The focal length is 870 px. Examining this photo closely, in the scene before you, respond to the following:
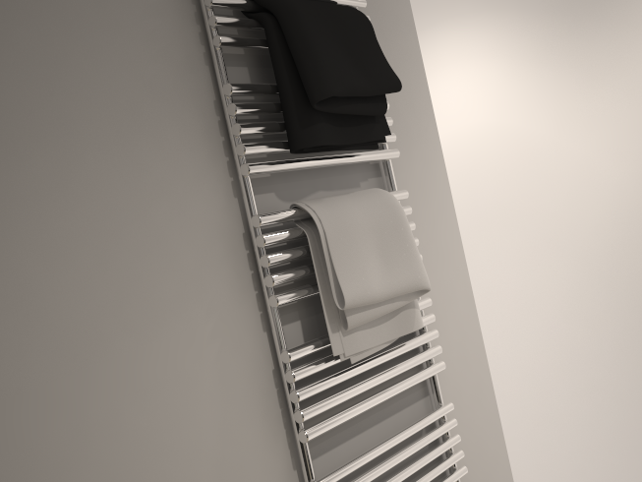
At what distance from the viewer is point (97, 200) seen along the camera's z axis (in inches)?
50.7

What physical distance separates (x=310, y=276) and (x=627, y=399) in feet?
6.86

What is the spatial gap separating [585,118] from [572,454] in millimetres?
1315

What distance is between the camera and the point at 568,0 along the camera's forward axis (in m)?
3.14

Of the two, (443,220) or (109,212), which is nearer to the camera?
(109,212)

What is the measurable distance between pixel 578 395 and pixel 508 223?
2.37 feet

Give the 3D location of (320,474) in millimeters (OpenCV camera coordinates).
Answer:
(-1, 414, 1559)

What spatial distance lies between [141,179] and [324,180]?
449 mm

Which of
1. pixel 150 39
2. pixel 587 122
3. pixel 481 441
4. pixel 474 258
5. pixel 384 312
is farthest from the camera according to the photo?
pixel 474 258

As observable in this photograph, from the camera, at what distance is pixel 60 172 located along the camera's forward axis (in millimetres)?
1249

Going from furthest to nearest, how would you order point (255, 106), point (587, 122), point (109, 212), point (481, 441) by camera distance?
point (587, 122) > point (481, 441) > point (255, 106) > point (109, 212)

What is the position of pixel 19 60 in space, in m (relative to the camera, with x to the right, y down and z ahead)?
(-0.41, -0.25, 1.23)

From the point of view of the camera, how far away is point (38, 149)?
1.23 metres

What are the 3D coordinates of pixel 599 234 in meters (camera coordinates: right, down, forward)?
(1.04, -0.02, 3.19)

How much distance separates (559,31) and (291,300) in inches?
82.7

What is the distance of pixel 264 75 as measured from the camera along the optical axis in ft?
5.31

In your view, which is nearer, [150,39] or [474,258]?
[150,39]

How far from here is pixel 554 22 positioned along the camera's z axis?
10.4 ft

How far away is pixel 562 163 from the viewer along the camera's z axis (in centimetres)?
324

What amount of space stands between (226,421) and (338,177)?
56cm

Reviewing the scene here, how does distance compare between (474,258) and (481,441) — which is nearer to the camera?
(481,441)

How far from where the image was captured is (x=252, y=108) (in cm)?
151

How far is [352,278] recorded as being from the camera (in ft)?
5.10
